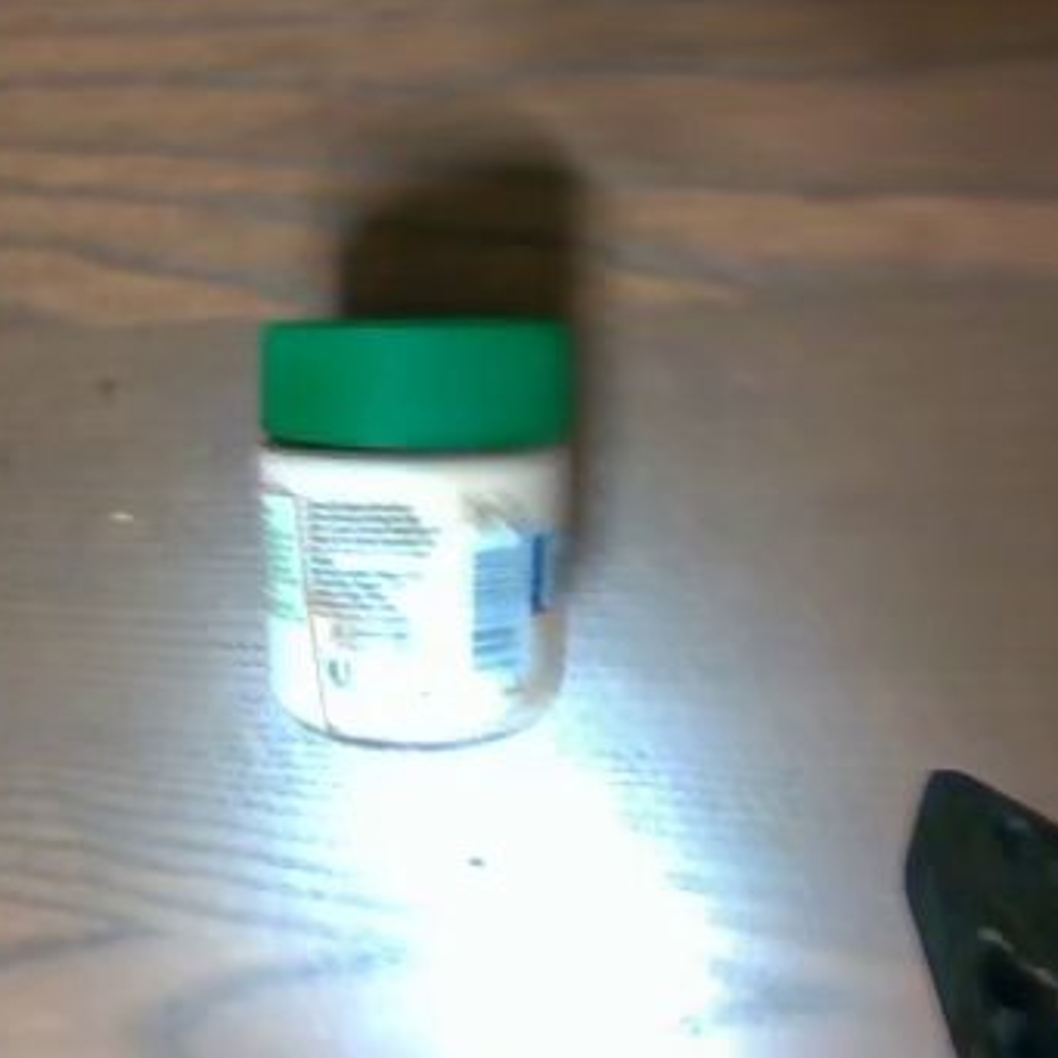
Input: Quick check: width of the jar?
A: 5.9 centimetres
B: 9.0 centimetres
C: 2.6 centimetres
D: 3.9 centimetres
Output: A
